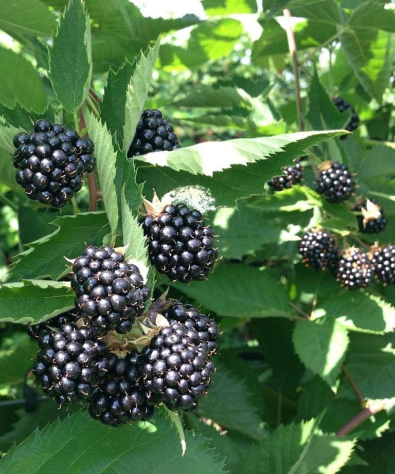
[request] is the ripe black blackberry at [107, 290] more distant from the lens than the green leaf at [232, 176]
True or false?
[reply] False
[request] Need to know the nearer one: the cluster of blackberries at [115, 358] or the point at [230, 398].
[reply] It's the cluster of blackberries at [115, 358].
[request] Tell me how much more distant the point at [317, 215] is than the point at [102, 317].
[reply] It's 16.2 centimeters farther away.
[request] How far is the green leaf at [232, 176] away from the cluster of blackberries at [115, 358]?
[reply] That's roughly 7.2 centimeters.
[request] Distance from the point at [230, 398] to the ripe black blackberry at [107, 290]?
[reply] Somewhere around 16.2 centimeters.
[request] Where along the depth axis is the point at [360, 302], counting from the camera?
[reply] The point at [360, 302] sits about 38.8 centimeters away.
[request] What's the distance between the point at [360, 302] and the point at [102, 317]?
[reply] roughly 17.5 centimeters
